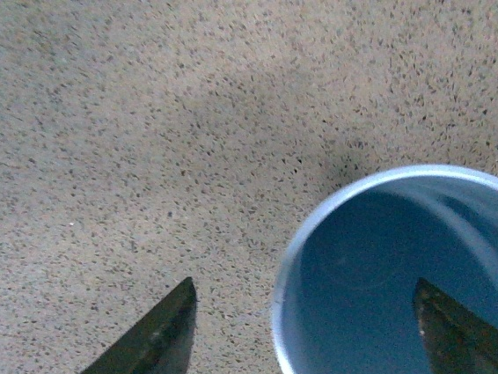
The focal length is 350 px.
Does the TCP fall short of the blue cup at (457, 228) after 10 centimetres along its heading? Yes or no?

No

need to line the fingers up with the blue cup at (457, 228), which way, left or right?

Right

